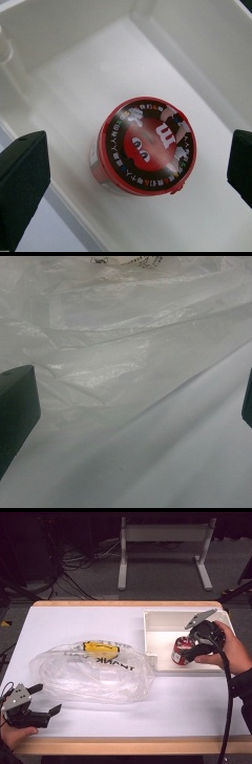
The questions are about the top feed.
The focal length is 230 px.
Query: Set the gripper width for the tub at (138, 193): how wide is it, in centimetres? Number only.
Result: 7
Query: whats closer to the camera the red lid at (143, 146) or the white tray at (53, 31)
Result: red lid
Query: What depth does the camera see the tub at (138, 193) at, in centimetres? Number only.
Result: 14
